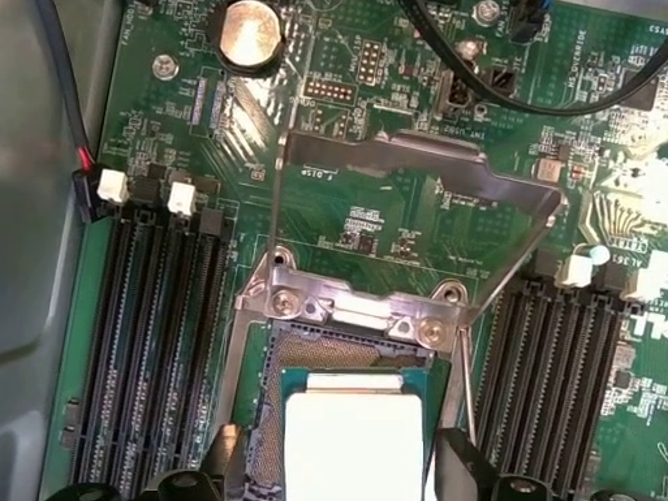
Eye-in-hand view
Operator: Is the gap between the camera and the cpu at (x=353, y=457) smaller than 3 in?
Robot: No
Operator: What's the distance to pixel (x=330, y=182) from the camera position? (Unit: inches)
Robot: 6.4
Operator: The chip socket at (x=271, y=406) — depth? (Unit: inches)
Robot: 6.2
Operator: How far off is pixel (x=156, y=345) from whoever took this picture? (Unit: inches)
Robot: 6.2
